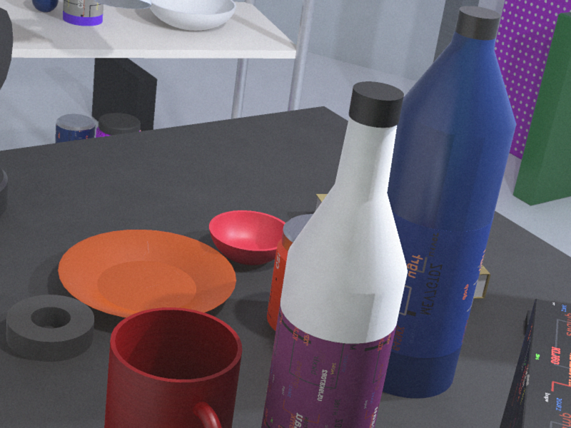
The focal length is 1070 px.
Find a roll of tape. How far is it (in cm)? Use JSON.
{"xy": [50, 339], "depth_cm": 84.4}
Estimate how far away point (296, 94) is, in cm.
177.3
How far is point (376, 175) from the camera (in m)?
0.631
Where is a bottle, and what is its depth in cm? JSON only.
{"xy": [342, 284], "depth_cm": 64.0}
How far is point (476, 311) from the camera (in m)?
1.008
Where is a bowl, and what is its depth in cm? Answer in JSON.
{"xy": [247, 236], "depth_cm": 106.5}
